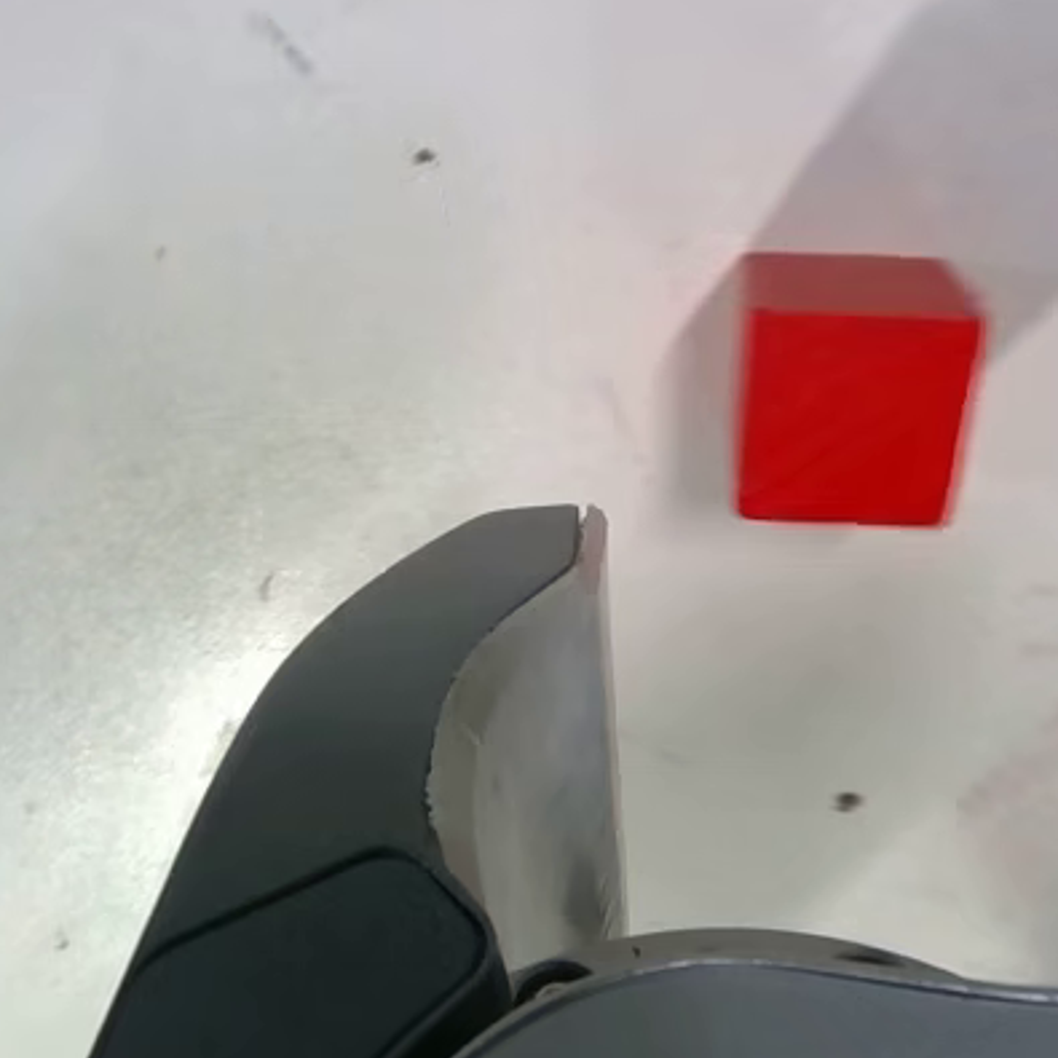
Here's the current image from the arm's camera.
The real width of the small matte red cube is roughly 1.5 in.
